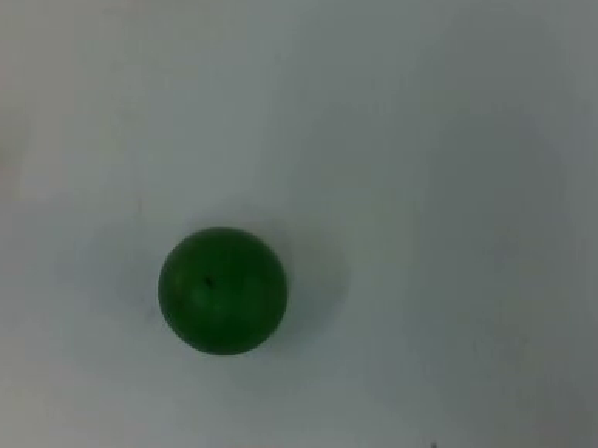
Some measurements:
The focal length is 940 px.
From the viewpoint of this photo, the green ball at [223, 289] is 31 centimeters away.
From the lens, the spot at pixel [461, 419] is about 33 centimeters away.
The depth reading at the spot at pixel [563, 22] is 37 centimeters.
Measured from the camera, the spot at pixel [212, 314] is 31 centimeters away.
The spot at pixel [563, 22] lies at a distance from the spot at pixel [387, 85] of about 7 centimeters.
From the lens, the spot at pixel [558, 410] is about 33 centimeters away.
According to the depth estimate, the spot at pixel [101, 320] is 35 centimeters from the camera.
